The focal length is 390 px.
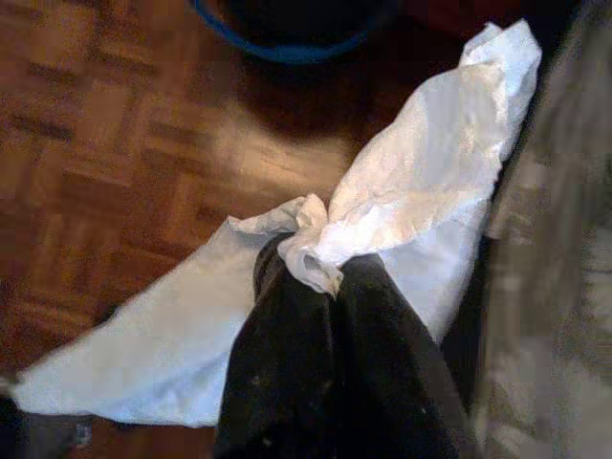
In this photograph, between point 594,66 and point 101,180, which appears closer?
point 594,66

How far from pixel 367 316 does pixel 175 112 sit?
0.677 metres

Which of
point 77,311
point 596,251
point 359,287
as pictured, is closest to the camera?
point 359,287

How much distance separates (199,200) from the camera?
25.78 inches

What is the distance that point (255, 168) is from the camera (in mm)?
661

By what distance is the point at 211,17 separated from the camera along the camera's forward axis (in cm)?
50.6

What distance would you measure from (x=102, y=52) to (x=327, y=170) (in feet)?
1.448

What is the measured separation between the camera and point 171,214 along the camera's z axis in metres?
0.653

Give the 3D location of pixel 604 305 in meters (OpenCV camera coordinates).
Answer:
(0.212, 0.056, 0.270)

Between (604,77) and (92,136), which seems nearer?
(604,77)

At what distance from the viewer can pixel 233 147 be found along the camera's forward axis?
2.171 ft

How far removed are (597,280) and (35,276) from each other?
0.763 meters

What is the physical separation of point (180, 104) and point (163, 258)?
26.5 centimetres

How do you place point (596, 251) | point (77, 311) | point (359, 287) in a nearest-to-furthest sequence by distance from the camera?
1. point (359, 287)
2. point (596, 251)
3. point (77, 311)

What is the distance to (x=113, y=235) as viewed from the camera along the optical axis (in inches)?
25.66

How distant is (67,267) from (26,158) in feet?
0.657

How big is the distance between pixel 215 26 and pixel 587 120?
1.460 feet

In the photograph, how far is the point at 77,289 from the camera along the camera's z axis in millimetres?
648

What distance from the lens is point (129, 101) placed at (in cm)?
66.3

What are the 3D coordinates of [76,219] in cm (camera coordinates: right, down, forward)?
(-38.4, -1.1, 65.3)

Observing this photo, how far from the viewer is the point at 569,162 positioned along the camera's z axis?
1.162 feet

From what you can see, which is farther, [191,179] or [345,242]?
[191,179]

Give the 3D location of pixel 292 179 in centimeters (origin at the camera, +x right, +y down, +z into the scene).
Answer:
(-2.0, -8.0, 66.4)
